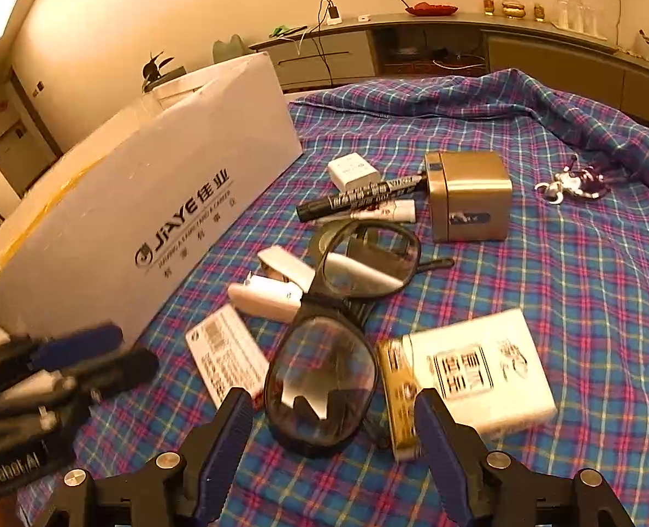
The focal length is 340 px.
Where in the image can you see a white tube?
(388, 212)

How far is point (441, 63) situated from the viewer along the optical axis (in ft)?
4.12

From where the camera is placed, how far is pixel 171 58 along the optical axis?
1.96 meters

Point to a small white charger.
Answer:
(353,171)

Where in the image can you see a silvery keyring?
[576, 183]

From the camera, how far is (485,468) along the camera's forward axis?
0.203 ft

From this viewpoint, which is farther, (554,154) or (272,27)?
(272,27)

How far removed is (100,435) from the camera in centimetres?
18.6

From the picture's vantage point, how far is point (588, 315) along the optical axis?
168 millimetres

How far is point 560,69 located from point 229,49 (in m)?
1.83

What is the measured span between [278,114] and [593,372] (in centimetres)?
32.4

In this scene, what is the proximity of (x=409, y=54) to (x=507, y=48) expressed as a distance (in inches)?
18.66

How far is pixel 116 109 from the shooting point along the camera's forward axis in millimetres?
2642

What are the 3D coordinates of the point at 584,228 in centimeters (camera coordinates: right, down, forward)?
(20.5, -3.6, 20.9)

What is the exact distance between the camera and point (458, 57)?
1.28m

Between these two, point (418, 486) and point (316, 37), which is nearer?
point (418, 486)

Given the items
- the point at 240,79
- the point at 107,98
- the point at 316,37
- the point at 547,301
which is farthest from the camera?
the point at 107,98

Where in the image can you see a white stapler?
[273, 286]

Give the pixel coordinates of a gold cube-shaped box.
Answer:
(470, 196)

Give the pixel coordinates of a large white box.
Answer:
(158, 215)

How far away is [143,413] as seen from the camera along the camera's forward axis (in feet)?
0.63

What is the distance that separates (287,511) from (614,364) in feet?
0.68

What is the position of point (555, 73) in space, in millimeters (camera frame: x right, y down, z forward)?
(911, -813, 965)
